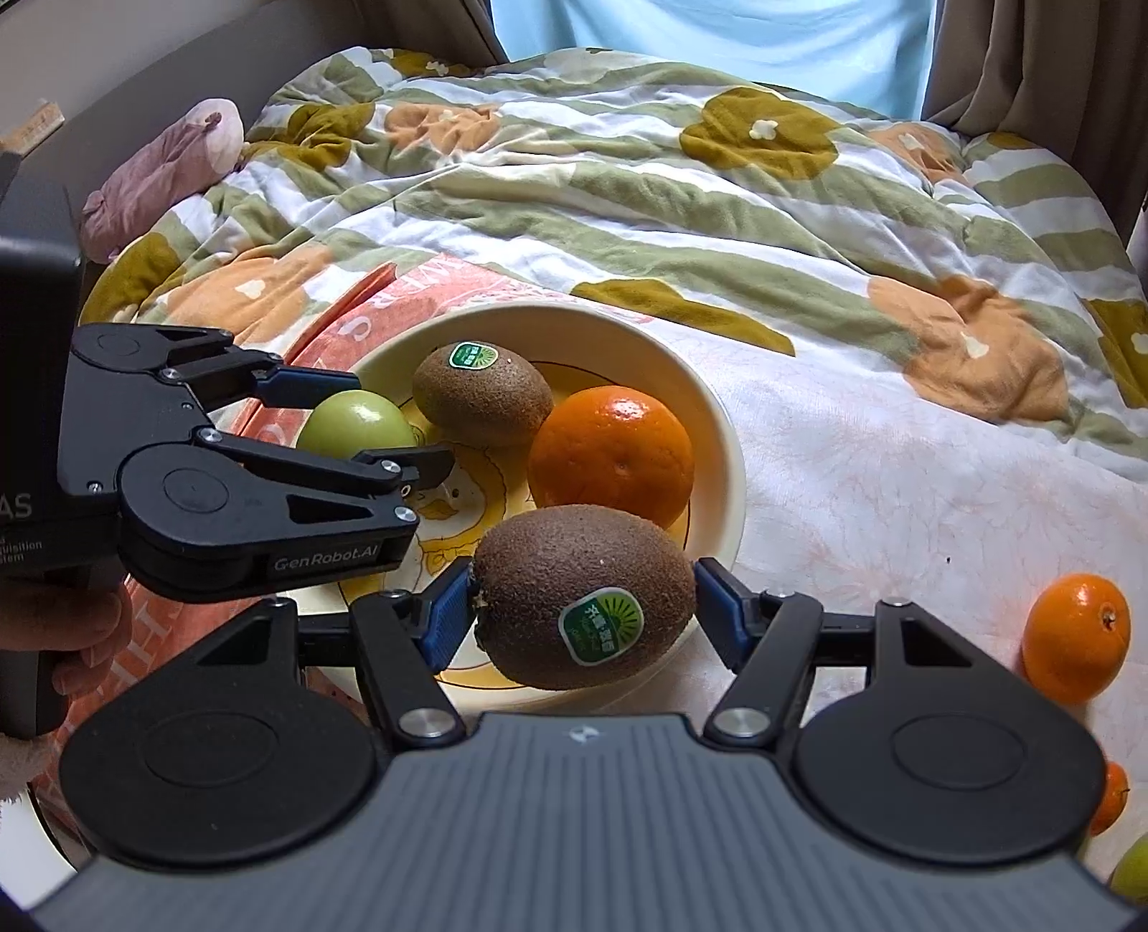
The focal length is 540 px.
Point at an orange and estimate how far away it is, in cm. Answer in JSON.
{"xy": [611, 448], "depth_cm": 18.2}
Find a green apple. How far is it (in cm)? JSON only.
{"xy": [352, 422], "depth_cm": 19.9}
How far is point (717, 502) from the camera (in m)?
0.20
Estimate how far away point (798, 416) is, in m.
0.25
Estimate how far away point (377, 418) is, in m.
0.20
